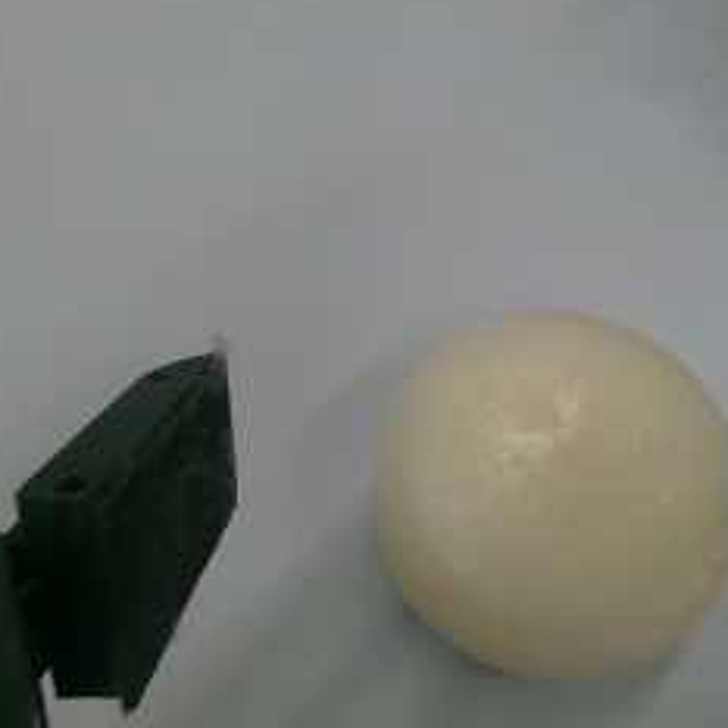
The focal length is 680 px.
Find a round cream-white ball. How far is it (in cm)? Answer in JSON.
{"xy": [560, 517], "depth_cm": 11.2}
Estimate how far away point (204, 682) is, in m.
0.128
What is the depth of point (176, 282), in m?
0.176
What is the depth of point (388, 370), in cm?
16.5
